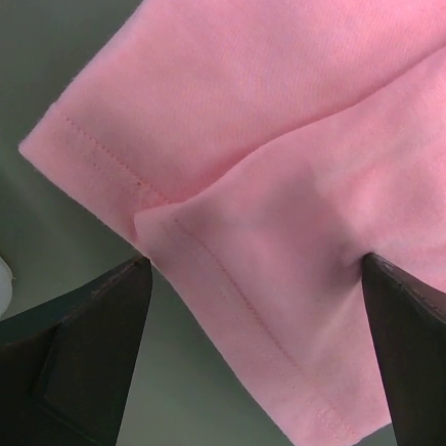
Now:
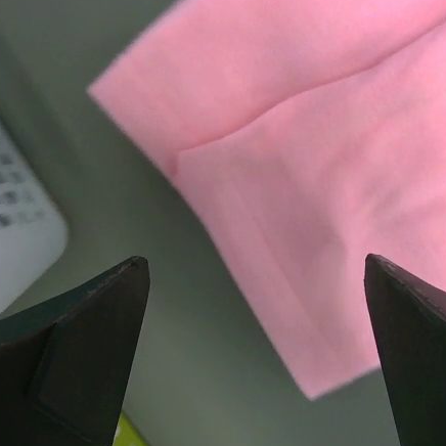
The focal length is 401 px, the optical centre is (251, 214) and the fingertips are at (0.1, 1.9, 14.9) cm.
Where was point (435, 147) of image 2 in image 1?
[434, 192]
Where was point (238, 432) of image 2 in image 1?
out of view
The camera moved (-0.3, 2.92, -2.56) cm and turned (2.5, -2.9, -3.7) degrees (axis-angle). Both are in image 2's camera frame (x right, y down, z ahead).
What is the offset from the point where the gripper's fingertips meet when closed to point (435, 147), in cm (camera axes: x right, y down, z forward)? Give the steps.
Same point in image 1: (434, 192)
Lens distortion: small
With the camera's turn undone = (434, 192) rotated by (-2.5, 2.9, 3.7) degrees = (459, 222)
Disparity in y = 222 − 147 = 75 px
Pixels from centre = 222 − 214 = 8 px
Depth = (focal length × move down − pixels from centre × move ahead) / disparity = (401 × 2.92 − 8 × (-2.56)) / 75 = (1170.92 − (-20.48)) / 75 = 1191.4 / 75 = 15.9 cm
Right of the camera = (x − centre x) × depth / focal length = (435 − 251) × 15.9 / 401 = 7.3 cm
Down from the camera = (y − centre y) × depth / focal length = (147 − 214) × 15.9 / 401 = -2.7 cm
Offset = (right, down, depth) − fingertips = (7.3, -2.7, 15.9) − (0.1, 1.9, 14.9) = (7.2, -4.6, 1.0) cm
Would the fingertips close on that exact spot? no
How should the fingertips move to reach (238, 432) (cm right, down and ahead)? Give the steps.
Same point in image 1: out of view, so can't triangulate
Depth by eye ≈ 21.4 cm
Right of the camera = (x − centre x) × depth / focal length = (238 − 251) × 21.4 / 401 = -0.7 cm
Down from the camera = (y − centre y) × depth / focal length = (432 − 214) × 21.4 / 401 = 11.6 cm
Offset = (right, down, depth) − fingertips = (-0.7, 11.6, 21.4) − (0.1, 1.9, 14.9) = (-0.8, 9.7, 6.5) cm
Would the fingertips close on that exact spot? no
